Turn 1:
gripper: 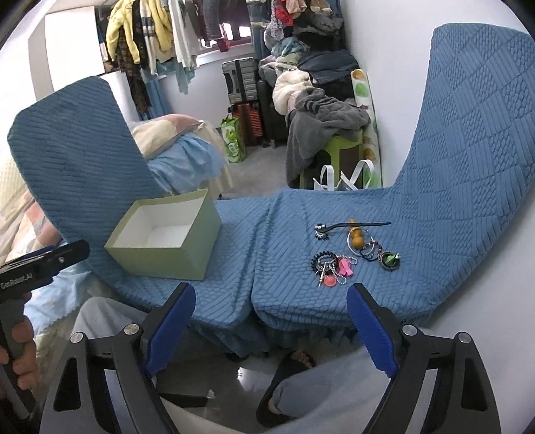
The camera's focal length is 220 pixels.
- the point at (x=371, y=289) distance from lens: 0.358 metres.
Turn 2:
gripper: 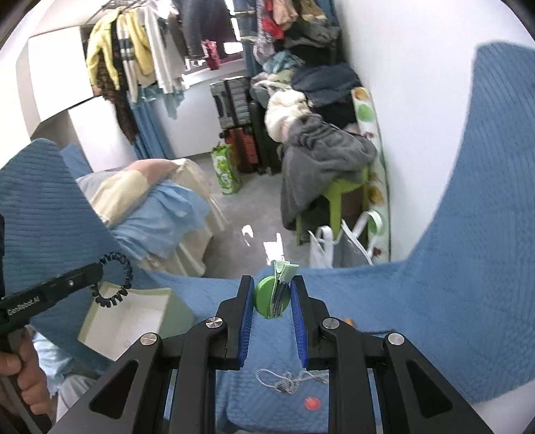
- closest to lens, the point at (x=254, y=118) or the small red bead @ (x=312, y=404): The small red bead @ (x=312, y=404).
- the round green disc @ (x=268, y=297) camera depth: 0.113 metres.
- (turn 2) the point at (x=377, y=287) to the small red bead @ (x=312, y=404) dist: 0.278 metres.
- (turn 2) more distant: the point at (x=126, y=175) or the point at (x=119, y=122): The point at (x=119, y=122).
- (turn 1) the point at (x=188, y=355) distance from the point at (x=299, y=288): 0.371 metres.
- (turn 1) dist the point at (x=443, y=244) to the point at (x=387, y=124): 0.702 metres.
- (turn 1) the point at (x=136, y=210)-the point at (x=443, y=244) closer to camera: The point at (x=443, y=244).
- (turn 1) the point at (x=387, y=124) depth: 0.787 metres.
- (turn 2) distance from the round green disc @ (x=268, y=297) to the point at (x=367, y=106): 1.006 metres.
